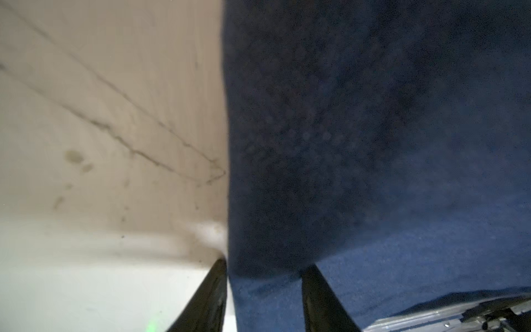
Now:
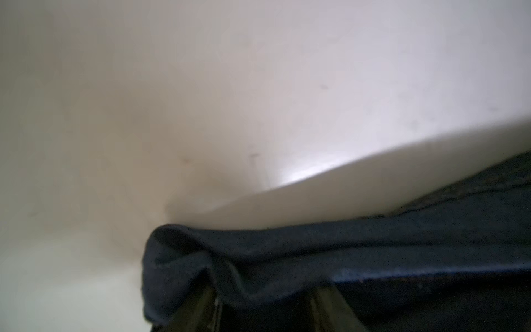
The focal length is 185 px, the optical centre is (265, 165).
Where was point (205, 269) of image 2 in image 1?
moved
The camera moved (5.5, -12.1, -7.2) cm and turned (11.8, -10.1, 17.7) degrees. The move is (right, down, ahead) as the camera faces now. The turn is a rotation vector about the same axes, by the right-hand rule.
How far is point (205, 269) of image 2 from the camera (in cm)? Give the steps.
Same point in image 1: it moved, so can't triangulate
Estimated depth ≈ 7.7 cm
